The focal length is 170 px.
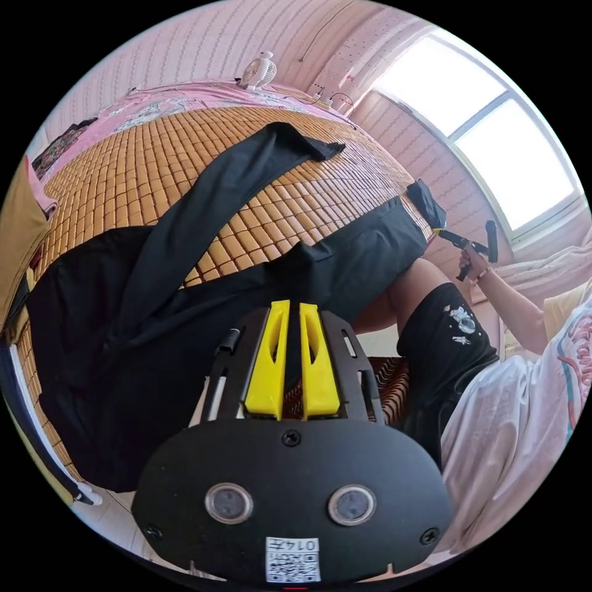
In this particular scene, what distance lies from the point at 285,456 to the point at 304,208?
1.189 feet

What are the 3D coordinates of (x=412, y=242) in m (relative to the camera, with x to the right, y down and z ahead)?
(0.335, -0.172, 0.428)

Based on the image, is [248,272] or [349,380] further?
[248,272]

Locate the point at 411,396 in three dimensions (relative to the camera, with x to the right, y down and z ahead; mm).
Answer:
(230, 192, 275)

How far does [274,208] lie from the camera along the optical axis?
290mm

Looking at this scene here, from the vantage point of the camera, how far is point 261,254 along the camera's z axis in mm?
252

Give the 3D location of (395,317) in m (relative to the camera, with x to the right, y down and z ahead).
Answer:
(0.310, 0.052, 0.500)

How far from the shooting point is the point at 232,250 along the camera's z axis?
0.237 m

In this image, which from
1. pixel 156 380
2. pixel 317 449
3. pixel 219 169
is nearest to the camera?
pixel 317 449

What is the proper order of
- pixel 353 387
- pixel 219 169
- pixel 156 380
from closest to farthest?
pixel 353 387, pixel 156 380, pixel 219 169

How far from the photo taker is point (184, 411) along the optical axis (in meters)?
0.153

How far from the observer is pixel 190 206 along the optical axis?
206mm

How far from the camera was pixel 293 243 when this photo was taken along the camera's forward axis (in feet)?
0.921

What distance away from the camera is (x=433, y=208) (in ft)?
1.959

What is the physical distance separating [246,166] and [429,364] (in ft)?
1.807

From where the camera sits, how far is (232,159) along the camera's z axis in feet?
0.910

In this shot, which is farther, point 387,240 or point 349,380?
point 387,240

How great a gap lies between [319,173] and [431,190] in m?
1.460

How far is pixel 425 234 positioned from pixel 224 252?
2.290ft

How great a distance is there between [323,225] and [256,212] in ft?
0.431

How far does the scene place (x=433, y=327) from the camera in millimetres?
305

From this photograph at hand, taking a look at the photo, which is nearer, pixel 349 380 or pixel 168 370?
pixel 349 380

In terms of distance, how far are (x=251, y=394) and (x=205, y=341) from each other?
155 millimetres
